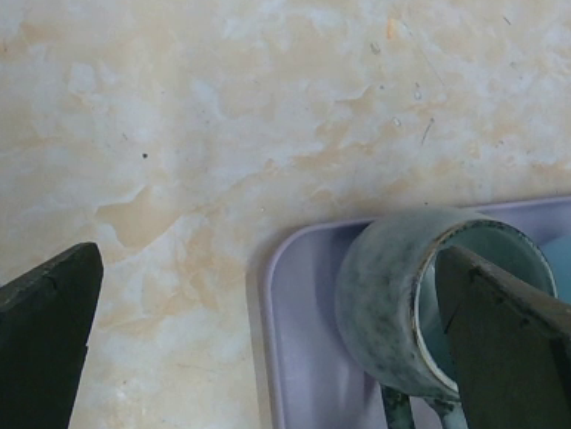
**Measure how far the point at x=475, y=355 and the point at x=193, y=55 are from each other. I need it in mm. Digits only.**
243

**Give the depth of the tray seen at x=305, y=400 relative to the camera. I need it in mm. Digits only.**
321

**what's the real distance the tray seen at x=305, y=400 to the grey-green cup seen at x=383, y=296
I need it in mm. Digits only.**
93

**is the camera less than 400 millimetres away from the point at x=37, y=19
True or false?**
true

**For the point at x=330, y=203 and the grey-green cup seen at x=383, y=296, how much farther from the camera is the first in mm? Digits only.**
74

